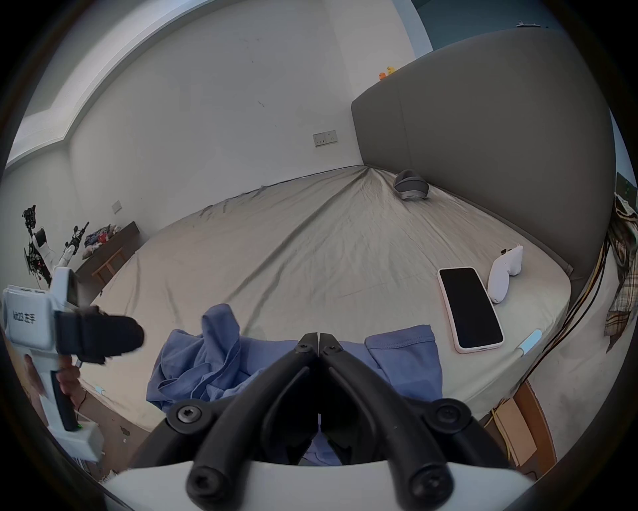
Question: Let me know the depth of the point at (329, 285). Answer in a sentence.
Answer: Along the camera's viewing axis, the point at (329, 285) is 334 millimetres out.

Question: Let me know the depth of the point at (284, 200). Answer in a sentence.
Answer: Along the camera's viewing axis, the point at (284, 200) is 898 millimetres out.

Question: Let me know the depth of the point at (350, 241). Answer in a sentence.
Answer: Along the camera's viewing axis, the point at (350, 241) is 439 millimetres out.

Question: Let me know the depth of the point at (275, 267). Answer in a sentence.
Answer: Along the camera's viewing axis, the point at (275, 267) is 420 millimetres out.

